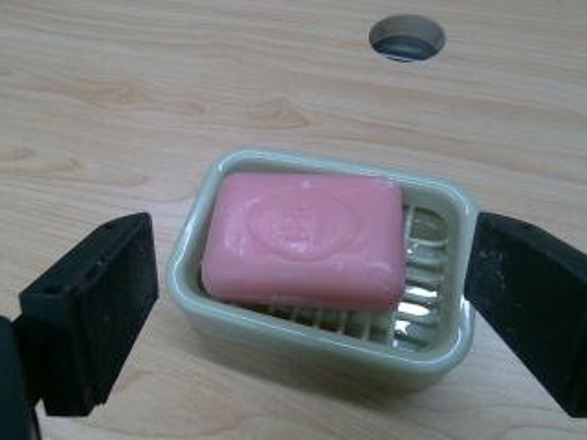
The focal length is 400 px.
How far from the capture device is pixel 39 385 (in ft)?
0.21

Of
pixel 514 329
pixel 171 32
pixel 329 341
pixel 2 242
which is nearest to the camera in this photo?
pixel 514 329

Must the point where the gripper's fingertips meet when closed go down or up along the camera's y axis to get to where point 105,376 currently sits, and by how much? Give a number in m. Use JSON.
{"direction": "down", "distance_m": 0.022}

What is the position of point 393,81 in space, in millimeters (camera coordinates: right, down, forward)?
(63, -87, 254)

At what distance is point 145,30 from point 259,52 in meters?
0.10

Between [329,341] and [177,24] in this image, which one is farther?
[177,24]

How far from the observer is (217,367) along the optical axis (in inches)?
6.89

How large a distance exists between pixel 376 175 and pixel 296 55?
133mm

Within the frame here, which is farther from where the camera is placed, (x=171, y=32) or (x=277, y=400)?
(x=171, y=32)

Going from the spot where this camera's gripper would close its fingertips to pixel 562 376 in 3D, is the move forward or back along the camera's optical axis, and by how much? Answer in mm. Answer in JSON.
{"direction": "back", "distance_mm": 41}

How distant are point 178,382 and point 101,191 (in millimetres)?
120

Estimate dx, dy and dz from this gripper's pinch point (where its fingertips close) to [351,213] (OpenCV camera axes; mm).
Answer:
(18, -9, 45)

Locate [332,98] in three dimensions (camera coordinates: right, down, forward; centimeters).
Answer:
(2.4, -7.6, 25.0)

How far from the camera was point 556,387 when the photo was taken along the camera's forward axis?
0.07 metres

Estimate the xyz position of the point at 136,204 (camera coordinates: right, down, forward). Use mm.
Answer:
(-88, -9, 221)

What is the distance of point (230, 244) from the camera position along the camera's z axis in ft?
0.51

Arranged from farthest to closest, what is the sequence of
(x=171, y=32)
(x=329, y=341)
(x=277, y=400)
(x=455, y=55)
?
1. (x=171, y=32)
2. (x=455, y=55)
3. (x=277, y=400)
4. (x=329, y=341)

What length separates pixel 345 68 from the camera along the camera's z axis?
262mm

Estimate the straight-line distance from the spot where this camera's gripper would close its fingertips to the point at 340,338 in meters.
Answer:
0.05

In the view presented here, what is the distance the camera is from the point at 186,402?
16.9 centimetres

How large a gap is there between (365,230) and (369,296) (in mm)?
25

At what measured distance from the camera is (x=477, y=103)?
0.24 meters

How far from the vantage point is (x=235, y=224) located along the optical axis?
15.9cm

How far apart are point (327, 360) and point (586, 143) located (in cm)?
18.5

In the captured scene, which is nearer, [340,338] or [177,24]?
[340,338]

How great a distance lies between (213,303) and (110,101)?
0.592 ft

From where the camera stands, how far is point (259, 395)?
168 millimetres
